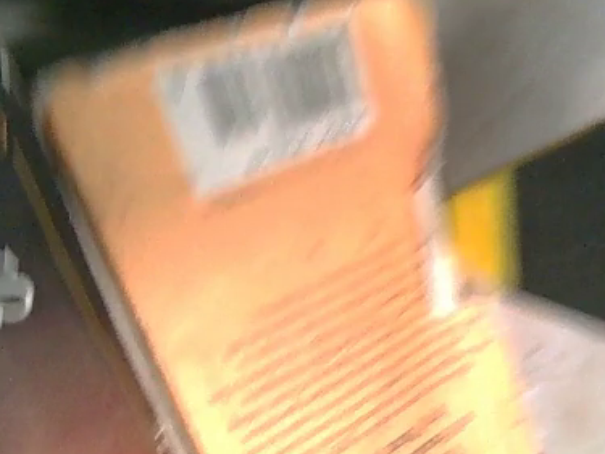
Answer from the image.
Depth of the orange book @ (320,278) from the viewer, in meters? Around 0.181 m.
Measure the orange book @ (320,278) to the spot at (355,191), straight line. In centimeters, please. Close to 2.7 cm.
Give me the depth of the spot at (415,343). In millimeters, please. It's about 197 mm away.
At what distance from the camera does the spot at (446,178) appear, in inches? It's 9.1 in away.
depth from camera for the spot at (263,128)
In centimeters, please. 17.1 cm from the camera.
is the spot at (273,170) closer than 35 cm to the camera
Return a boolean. True
